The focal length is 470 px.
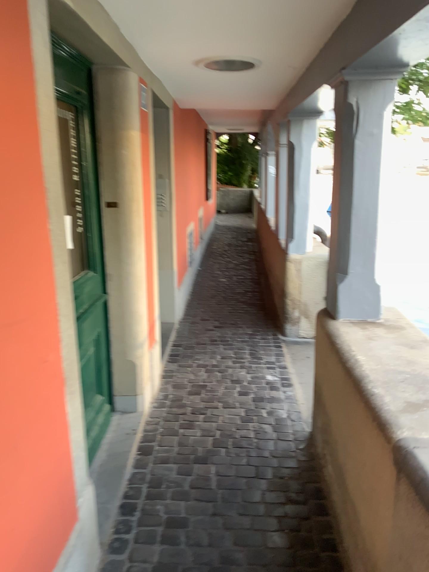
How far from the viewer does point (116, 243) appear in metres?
2.62

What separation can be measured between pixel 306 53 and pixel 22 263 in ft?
6.58

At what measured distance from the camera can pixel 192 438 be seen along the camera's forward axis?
2.63m

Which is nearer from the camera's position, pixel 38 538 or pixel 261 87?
pixel 38 538

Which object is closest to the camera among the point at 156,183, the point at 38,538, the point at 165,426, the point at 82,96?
the point at 38,538

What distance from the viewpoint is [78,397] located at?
1.57m

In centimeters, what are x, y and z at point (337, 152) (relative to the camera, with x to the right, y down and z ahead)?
(57, -61, 220)

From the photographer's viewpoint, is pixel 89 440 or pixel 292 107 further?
pixel 292 107

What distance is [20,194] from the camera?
1.14 m

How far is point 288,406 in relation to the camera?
300 centimetres

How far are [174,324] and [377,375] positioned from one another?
2955mm

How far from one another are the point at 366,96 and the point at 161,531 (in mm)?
2044

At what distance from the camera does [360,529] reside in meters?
1.55

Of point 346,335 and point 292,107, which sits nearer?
point 346,335

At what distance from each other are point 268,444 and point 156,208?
2.28 metres

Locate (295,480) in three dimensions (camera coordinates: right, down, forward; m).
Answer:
(0.38, 0.94, 2.28)

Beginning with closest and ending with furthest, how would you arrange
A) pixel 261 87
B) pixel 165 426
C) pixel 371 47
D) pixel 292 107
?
pixel 371 47 < pixel 165 426 < pixel 261 87 < pixel 292 107

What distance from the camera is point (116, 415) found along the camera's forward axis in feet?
9.08

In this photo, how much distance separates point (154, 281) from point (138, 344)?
3.17 ft

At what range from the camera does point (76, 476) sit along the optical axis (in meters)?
1.55

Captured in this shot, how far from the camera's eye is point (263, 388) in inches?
128

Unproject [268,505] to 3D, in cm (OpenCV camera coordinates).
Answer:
(24, 98, 211)

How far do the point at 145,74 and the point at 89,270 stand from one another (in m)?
1.42
